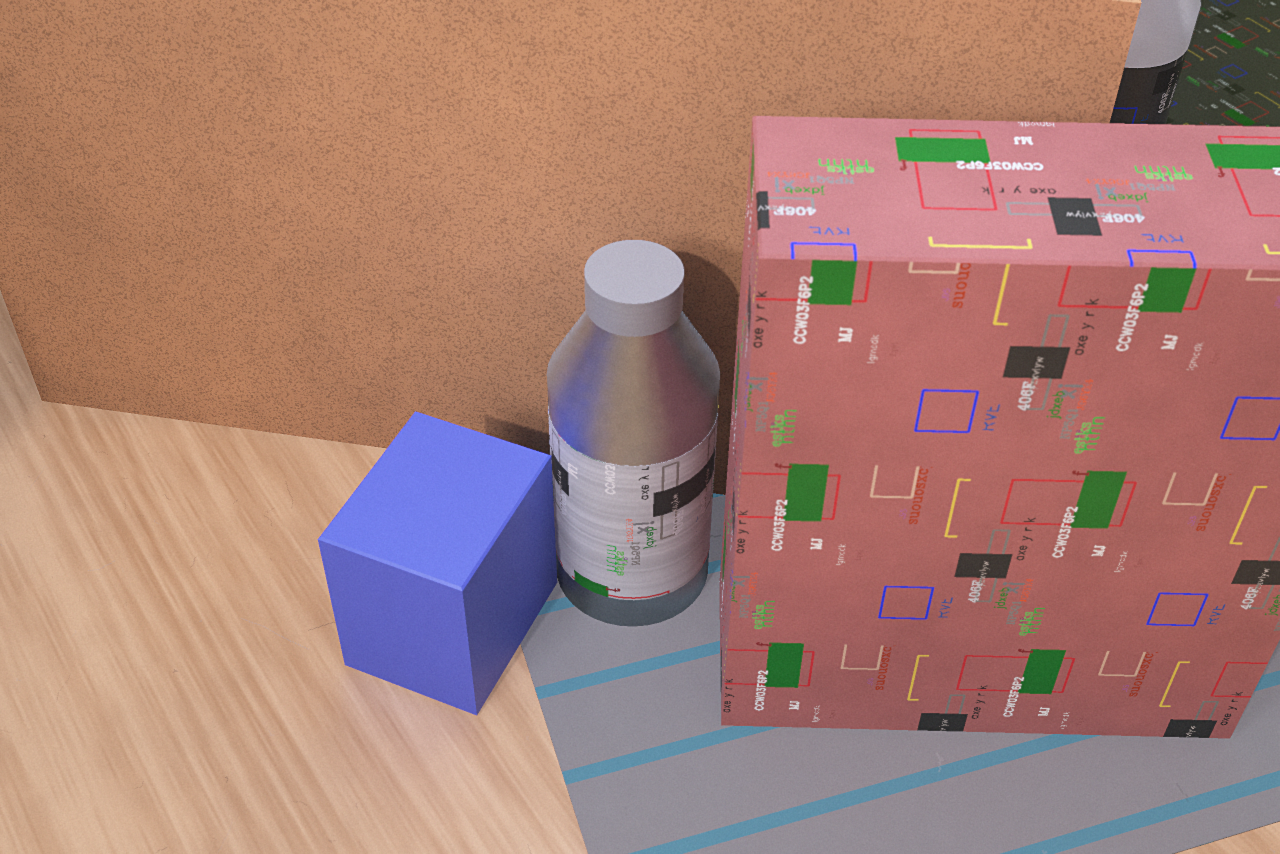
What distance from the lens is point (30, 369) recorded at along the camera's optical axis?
0.609 m

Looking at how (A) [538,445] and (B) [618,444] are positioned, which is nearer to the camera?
(B) [618,444]

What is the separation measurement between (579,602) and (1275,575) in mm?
228

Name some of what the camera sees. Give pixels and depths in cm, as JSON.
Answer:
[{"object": "box", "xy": [442, 560], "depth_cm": 47.7}]

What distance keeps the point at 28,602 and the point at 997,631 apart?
1.102 feet

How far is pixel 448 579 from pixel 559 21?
170 mm

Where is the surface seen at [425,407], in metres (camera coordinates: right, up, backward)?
(-0.081, 0.007, -0.584)

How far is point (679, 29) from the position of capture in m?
0.451

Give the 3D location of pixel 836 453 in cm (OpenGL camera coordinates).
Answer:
(5.3, -0.7, -42.1)

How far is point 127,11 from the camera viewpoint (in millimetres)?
481

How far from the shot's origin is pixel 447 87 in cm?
47.9

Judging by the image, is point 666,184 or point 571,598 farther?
point 571,598

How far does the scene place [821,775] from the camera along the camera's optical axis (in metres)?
0.503

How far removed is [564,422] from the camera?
0.487 m

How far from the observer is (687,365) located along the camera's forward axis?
47.7cm

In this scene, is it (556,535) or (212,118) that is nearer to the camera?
(212,118)

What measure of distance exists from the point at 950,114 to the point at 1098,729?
209 mm

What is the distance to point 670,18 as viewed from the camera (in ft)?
1.472
